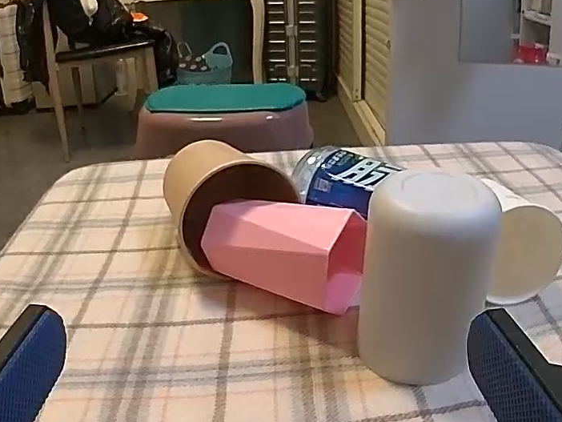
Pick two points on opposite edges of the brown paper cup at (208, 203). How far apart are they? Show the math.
Physical size ≈ 7.3 cm
Opposite edges: (177, 232), (257, 160)
Size in the image = √((257 − 177)² + (232 − 160)²) = 108 px
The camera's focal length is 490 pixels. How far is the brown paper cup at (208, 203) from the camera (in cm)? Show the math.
Depth = focal length × physical size / size in the image = 490 × 7.3 / 108 = 33.1 cm
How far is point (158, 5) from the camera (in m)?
2.564
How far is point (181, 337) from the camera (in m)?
0.291
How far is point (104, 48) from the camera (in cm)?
183.4
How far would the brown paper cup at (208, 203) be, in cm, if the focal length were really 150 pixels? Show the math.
Depth = focal length × physical size / size in the image = 150 × 7.3 / 108 = 10.1 cm
